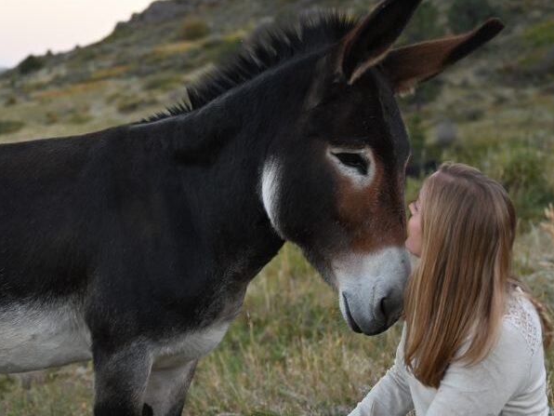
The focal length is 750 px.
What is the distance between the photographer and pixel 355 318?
2275 mm

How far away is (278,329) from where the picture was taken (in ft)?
19.8

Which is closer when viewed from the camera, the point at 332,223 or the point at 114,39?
the point at 332,223

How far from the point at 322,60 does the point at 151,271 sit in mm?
898

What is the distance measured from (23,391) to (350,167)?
3.97 meters

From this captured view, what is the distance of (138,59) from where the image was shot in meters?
48.3

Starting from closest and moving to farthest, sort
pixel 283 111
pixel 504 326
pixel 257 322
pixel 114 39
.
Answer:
pixel 504 326
pixel 283 111
pixel 257 322
pixel 114 39

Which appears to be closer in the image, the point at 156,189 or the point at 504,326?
the point at 504,326

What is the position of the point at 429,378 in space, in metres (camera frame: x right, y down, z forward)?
(0.44, 0.49, 2.17)

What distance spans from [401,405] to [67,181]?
4.65ft

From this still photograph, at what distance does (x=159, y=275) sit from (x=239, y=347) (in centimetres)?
360

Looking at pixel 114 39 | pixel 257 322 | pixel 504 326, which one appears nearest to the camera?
pixel 504 326

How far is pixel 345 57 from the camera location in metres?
2.32

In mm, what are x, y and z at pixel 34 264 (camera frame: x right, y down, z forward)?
(-836, 196, 2607)

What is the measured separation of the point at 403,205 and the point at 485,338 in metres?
0.52

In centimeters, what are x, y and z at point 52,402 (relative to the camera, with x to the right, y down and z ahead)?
(-145, 125, 485)

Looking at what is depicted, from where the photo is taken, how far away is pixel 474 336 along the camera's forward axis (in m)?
2.06

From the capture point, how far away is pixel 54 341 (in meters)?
2.67

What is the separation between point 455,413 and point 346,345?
2.86 metres

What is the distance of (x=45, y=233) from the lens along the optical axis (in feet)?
8.64

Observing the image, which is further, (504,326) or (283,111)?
(283,111)

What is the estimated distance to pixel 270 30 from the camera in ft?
9.46

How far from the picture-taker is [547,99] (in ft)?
74.2
